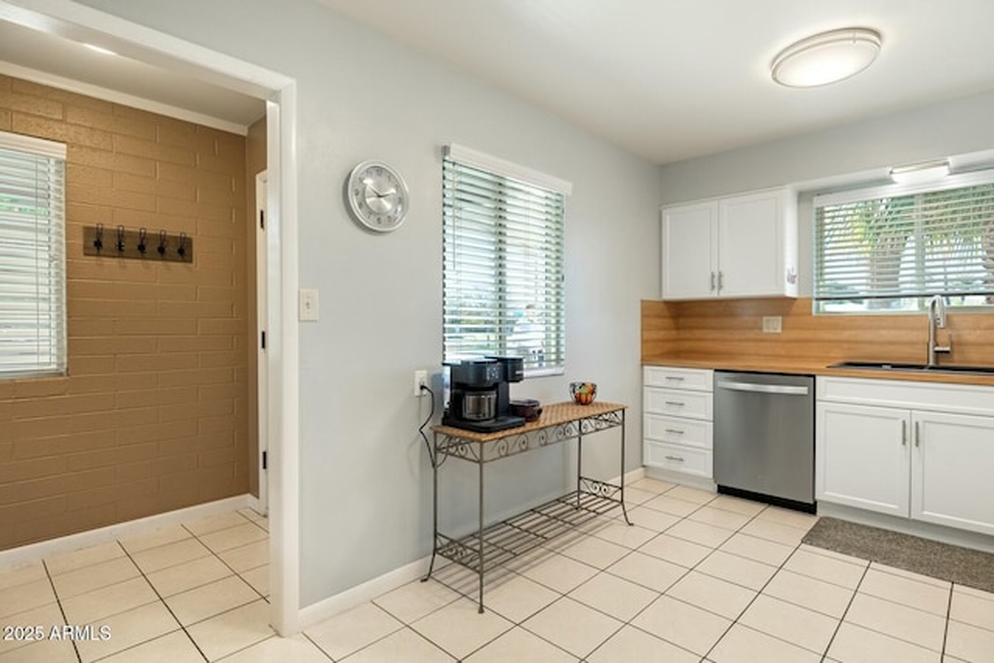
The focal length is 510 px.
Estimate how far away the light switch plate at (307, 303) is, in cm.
205.3
